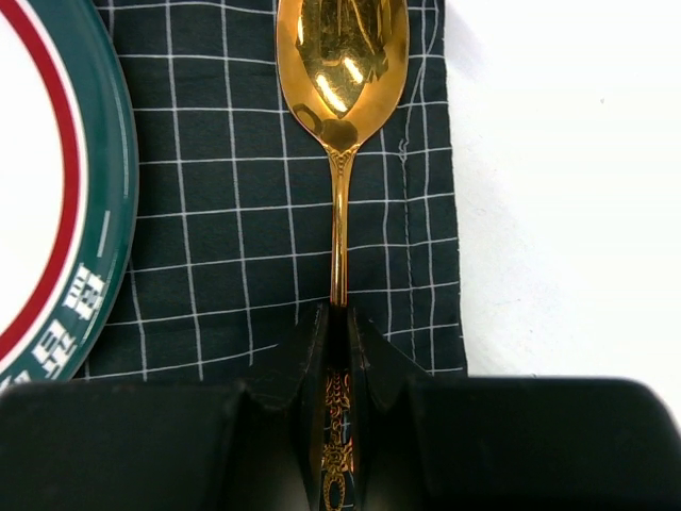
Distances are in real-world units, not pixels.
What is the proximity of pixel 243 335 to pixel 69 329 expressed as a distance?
0.164 feet

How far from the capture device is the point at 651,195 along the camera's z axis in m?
0.173

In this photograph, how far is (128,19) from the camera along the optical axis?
0.126m

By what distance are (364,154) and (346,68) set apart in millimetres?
29

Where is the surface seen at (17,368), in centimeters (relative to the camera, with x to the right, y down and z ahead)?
(-9.2, 3.3, 11.9)

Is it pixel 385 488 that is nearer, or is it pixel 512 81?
pixel 385 488

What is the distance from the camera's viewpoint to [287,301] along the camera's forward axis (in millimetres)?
142

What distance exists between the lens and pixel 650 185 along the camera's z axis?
17.2 cm

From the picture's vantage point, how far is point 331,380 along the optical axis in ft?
0.434

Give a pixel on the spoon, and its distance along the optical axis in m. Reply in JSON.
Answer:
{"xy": [341, 64], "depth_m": 0.127}

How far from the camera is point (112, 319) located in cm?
12.9

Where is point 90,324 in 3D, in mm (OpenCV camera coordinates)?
(-68, 19, 115)

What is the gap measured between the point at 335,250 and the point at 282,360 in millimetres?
55

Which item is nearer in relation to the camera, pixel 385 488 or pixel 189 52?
pixel 385 488

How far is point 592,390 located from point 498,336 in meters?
0.140

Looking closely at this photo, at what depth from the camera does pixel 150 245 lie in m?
0.131

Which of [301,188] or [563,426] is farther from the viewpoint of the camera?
[301,188]

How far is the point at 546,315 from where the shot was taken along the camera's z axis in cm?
16.7
